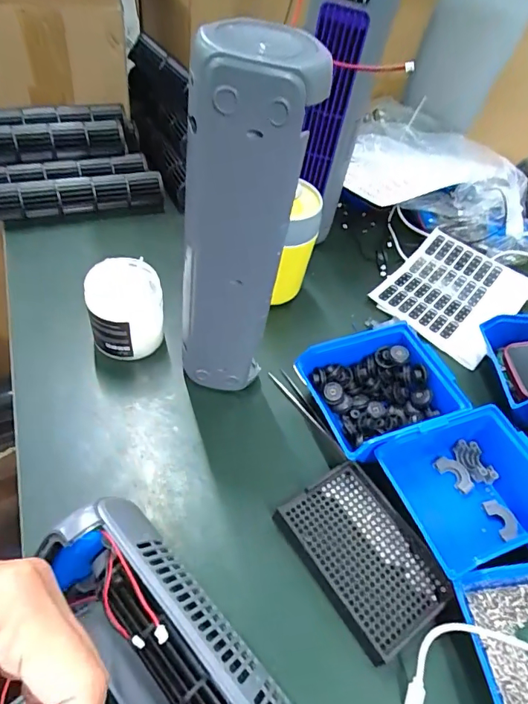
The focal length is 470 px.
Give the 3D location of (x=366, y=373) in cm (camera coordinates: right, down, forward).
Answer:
(10.9, 2.3, 49.7)

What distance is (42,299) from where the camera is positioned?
0.537 m

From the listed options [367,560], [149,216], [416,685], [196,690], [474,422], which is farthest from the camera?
[149,216]

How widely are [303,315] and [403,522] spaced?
27.0cm

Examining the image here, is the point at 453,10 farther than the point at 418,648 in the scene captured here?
Yes

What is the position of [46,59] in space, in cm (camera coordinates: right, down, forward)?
(-31.4, -42.1, 67.4)

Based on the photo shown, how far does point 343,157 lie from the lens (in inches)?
23.66

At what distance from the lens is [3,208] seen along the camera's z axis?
0.609 meters

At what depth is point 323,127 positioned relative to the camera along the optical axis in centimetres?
53.3

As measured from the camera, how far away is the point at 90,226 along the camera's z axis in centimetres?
61.9

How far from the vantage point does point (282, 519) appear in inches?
15.68

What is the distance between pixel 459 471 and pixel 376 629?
175 mm

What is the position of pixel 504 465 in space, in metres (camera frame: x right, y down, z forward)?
(0.234, 0.110, 0.456)

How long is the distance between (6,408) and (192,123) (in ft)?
3.361

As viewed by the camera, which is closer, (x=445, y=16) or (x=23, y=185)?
(x=23, y=185)

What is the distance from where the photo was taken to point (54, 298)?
538 mm

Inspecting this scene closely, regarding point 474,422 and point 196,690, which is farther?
point 474,422

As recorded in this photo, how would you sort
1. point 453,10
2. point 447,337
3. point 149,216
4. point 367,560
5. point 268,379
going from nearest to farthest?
point 367,560 < point 268,379 < point 447,337 < point 149,216 < point 453,10

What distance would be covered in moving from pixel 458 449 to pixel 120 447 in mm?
333

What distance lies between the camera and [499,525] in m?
0.429

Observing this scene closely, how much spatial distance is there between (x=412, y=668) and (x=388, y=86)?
994mm

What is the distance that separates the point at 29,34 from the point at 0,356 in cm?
86.6

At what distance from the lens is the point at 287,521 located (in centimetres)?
40.1
